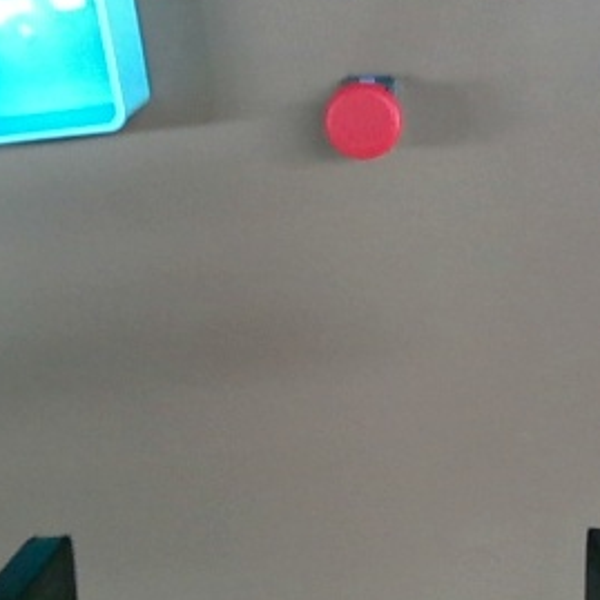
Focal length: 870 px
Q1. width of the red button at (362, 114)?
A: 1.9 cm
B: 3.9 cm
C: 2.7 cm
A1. B

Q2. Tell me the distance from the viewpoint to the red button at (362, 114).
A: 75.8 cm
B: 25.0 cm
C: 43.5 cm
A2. C

